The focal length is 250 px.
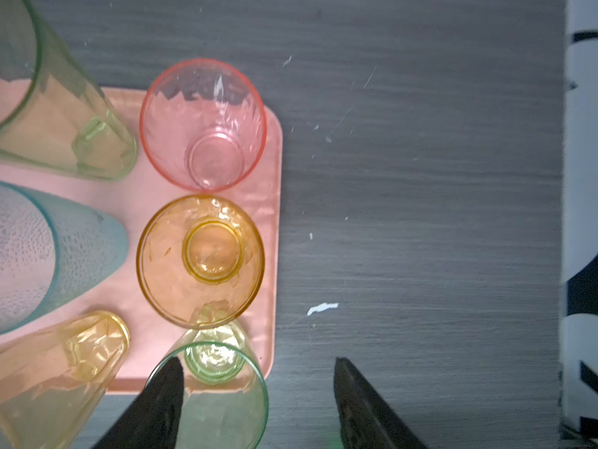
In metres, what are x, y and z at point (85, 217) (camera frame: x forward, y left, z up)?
(0.152, 0.148, 0.005)

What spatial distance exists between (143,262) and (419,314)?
0.282 meters

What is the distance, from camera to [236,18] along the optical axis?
0.841 ft

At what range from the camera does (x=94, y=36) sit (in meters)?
0.223

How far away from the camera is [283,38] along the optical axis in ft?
0.879

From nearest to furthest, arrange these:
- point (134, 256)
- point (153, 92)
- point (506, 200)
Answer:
point (153, 92) < point (134, 256) < point (506, 200)

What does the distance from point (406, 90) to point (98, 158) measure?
1.019 feet

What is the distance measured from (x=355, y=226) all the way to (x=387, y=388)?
0.168 meters

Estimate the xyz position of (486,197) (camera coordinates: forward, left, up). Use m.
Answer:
(0.319, -0.206, 0.028)

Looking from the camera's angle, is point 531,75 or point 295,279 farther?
point 531,75

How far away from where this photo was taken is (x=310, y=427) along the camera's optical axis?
0.267 meters

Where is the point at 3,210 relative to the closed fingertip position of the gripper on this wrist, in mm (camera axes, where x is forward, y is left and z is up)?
(21, 145, 59)

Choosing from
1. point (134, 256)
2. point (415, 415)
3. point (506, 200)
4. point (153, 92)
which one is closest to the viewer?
point (153, 92)

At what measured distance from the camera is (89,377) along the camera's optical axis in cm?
15.3

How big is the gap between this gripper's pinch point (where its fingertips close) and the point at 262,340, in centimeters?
17.4

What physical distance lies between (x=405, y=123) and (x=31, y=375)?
366 millimetres

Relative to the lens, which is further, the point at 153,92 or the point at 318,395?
the point at 318,395

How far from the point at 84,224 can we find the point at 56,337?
76mm

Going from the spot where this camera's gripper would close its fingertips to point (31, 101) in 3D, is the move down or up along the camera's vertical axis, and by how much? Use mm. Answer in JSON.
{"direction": "up", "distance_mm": 103}

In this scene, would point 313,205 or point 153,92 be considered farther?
point 313,205

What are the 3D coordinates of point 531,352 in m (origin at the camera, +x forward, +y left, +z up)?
(0.327, -0.257, -0.135)

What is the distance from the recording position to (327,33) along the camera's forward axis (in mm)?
279

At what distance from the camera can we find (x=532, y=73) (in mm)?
336

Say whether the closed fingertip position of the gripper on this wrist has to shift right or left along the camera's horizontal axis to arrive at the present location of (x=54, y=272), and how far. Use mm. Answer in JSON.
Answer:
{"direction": "left", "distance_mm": 115}

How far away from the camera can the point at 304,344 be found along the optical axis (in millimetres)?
267

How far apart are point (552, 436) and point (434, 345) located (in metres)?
0.171

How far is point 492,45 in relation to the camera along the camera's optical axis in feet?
1.066
